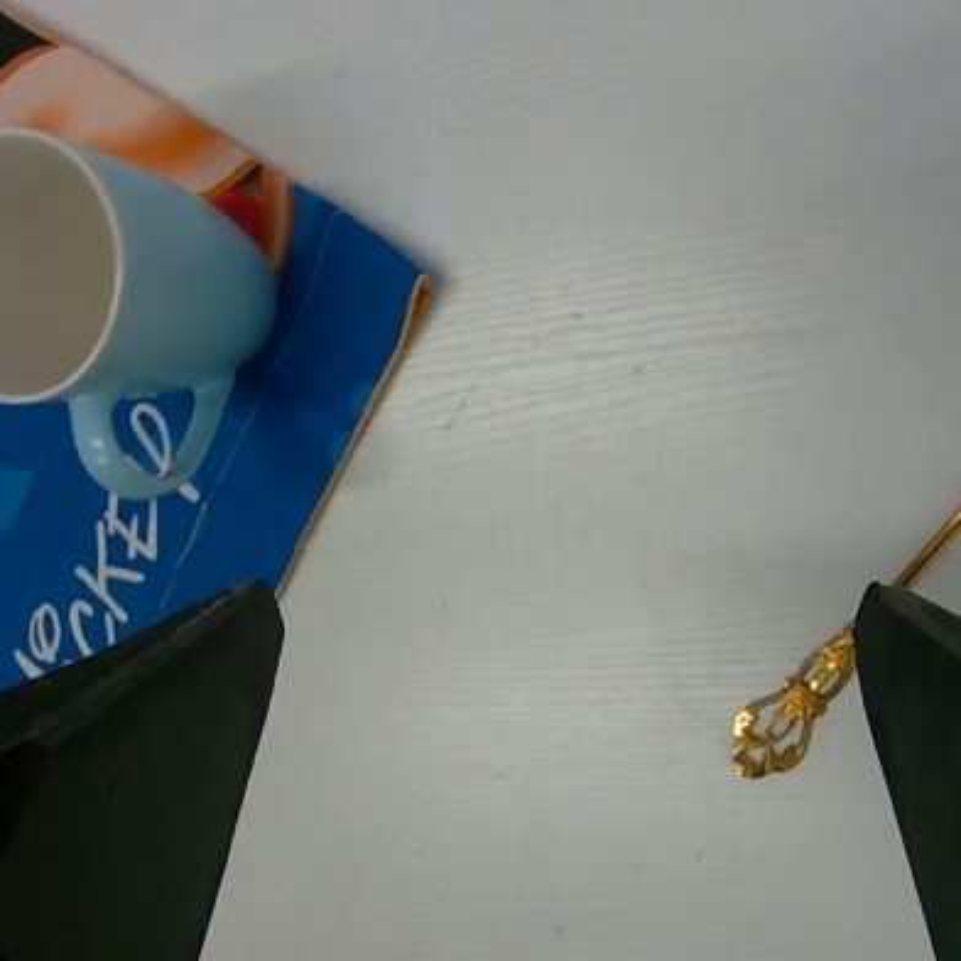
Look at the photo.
If a vertical line through the gripper splits the frame and I delete the piece holding the mug, is it the right or left piece that gets deleted?
Left
To close the horizontal gap between the mug and the gripper by moving only the gripper, should it be shifted right or left?
Left
